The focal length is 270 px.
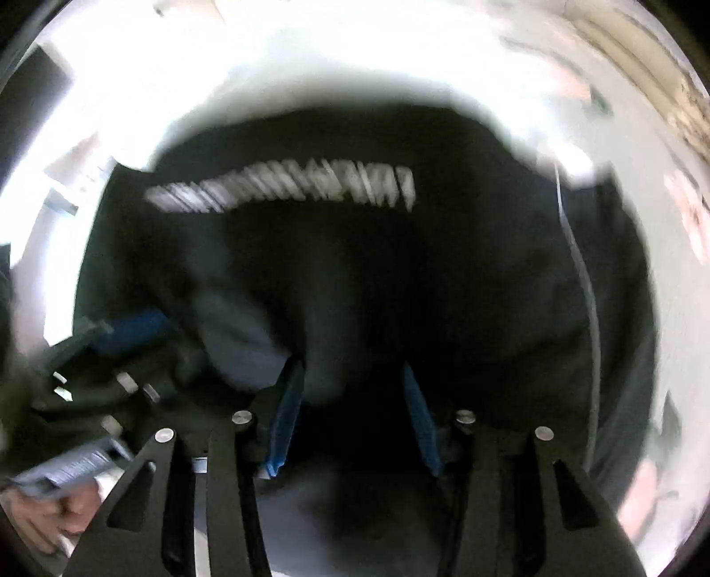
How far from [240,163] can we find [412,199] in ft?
0.320

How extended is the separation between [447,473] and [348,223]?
114 mm

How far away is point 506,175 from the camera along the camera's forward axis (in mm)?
129

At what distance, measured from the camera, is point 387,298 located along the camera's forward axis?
132mm

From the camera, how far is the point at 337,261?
0.132 meters

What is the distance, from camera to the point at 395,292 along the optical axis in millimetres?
131

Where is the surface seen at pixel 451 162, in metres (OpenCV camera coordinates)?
(0.052, -0.070, 0.126)

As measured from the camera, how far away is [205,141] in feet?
0.453

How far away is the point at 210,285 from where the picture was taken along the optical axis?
142mm

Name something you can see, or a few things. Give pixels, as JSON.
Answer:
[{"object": "white bed cover", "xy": [311, 57]}]

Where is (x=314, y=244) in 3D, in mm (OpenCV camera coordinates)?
(-19, -24, 132)

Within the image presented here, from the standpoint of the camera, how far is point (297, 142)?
12.9cm

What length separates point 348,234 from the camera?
0.131m

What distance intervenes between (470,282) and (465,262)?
10mm

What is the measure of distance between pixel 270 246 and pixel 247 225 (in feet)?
0.063
